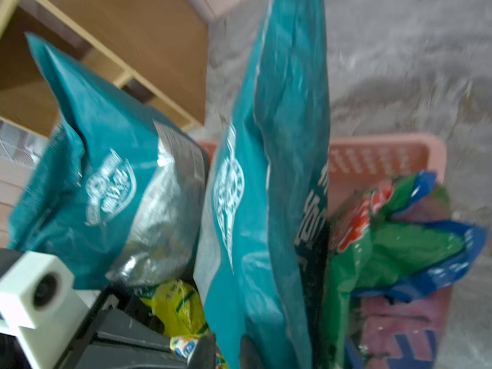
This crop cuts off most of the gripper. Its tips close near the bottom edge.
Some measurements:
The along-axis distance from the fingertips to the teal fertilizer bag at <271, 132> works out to 34 millimeters.
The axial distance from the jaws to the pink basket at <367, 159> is 195 millimeters.
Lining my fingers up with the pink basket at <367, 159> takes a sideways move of 144 millimeters to the right.
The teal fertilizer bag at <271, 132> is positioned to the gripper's right.
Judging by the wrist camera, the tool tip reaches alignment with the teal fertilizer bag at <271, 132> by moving up.
